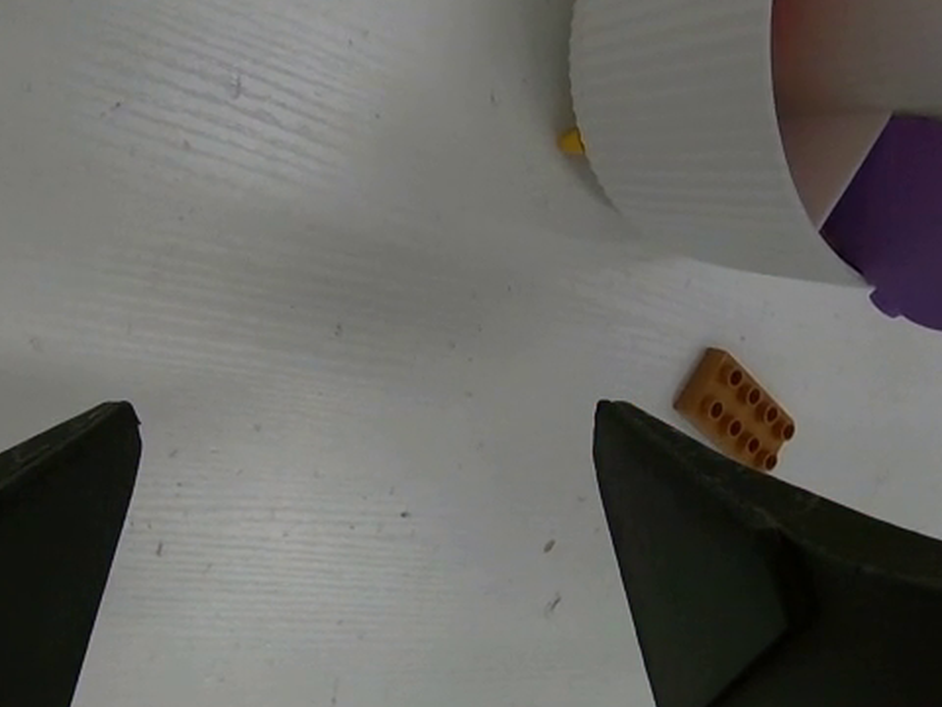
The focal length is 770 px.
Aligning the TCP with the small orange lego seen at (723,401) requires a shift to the right.
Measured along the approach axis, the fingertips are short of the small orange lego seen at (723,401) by 10.0 cm.
